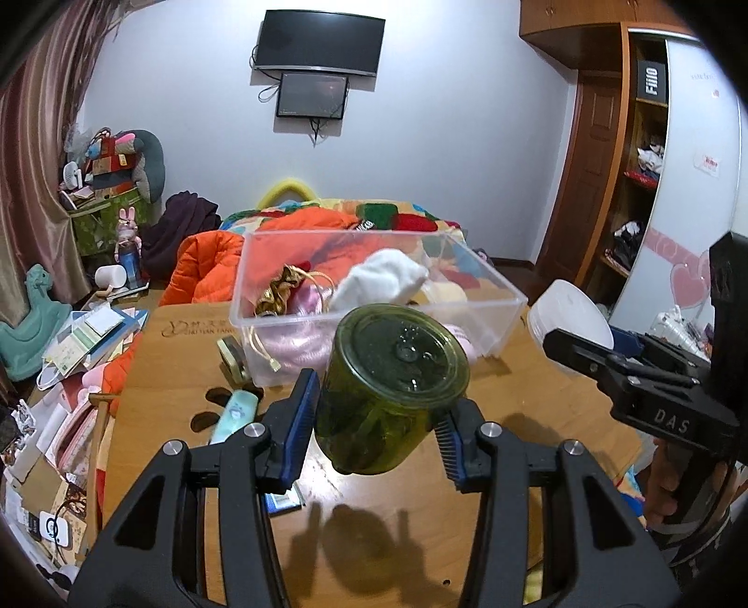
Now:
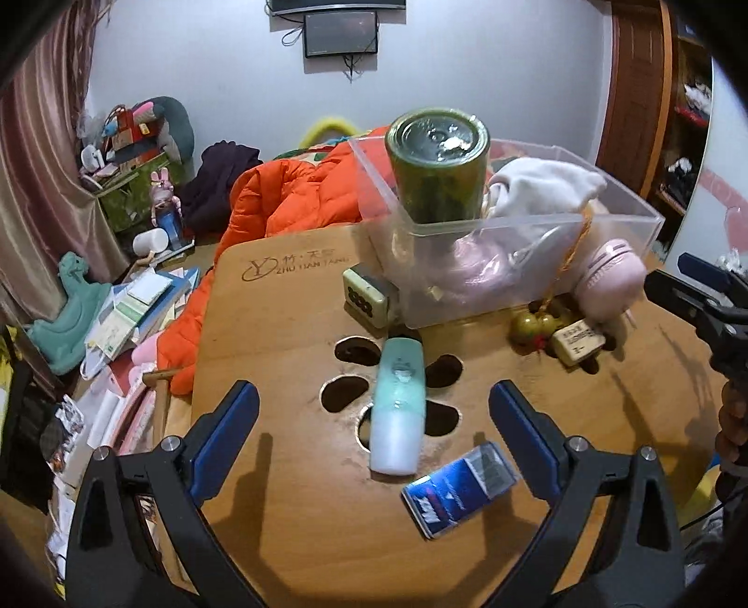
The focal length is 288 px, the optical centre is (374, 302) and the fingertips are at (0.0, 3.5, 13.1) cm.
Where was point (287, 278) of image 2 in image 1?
[191, 339]
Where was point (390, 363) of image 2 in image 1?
[230, 406]
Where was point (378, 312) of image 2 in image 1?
[233, 372]
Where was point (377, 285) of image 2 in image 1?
[235, 353]
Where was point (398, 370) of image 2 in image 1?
[233, 411]
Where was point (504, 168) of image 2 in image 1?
[366, 259]
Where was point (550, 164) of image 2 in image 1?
[389, 260]
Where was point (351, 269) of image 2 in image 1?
[223, 339]
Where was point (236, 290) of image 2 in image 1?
[156, 342]
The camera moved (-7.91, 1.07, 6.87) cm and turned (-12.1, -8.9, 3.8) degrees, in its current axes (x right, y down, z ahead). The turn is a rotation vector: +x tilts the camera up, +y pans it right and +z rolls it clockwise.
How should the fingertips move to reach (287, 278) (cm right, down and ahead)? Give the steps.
In image 1: (191, 339)
Lens distortion: too large to triangulate
Depth ~ 20.3 cm
Right of the camera ~ -6.3 cm
Down from the camera ~ -1.7 cm
From the fingertips = (right, down, depth) - fingertips = (-6.3, -1.7, 20.3) - (0.0, 3.5, 13.1) = (-6.3, -5.2, 7.2) cm
Between the fingers? no
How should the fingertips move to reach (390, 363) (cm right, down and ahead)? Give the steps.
In image 1: (230, 406)
Lens distortion: too large to triangulate
Depth ~ 14.0 cm
Right of the camera = (x - centre x) * depth / focal length = (390 - 374) * 14.0 / 288 = 0.8 cm
Down from the camera = (y - centre y) * depth / focal length = (363 - 302) * 14.0 / 288 = 3.0 cm
From the fingertips = (right, down, depth) - fingertips = (0.8, 3.0, 14.0) - (0.0, 3.5, 13.1) = (0.8, -0.5, 0.9) cm
Between the fingers? maybe
